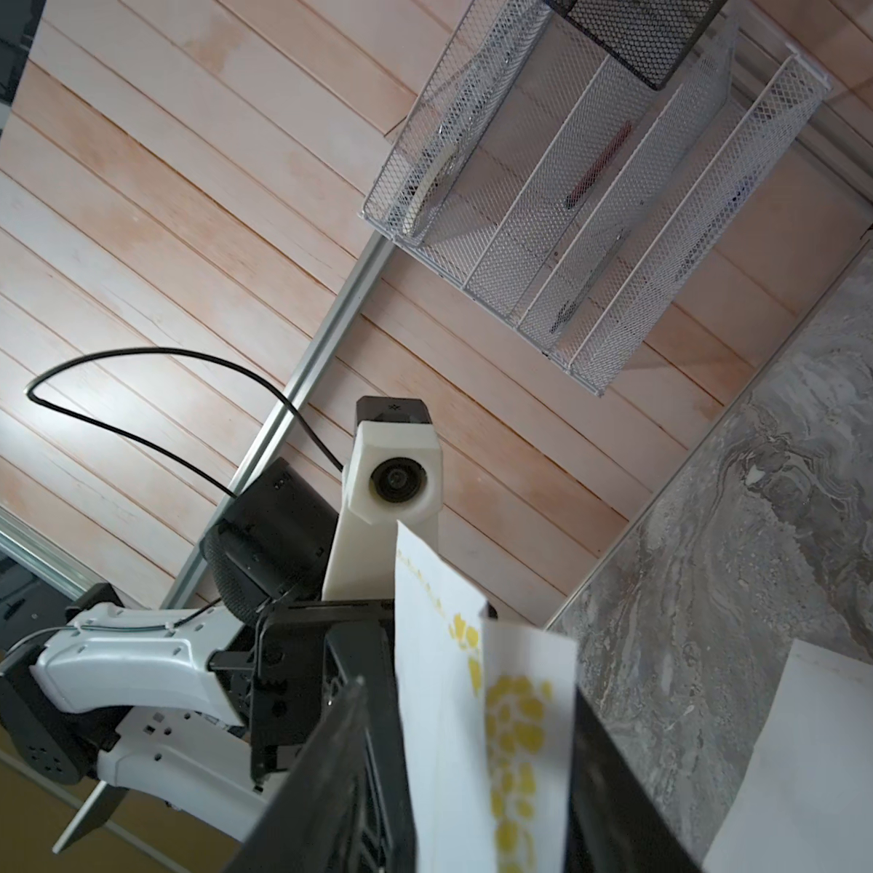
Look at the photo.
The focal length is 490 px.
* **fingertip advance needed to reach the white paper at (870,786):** 7.3 cm
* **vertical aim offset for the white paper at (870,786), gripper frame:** Down: 15.2 cm
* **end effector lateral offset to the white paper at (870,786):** Right: 19.0 cm
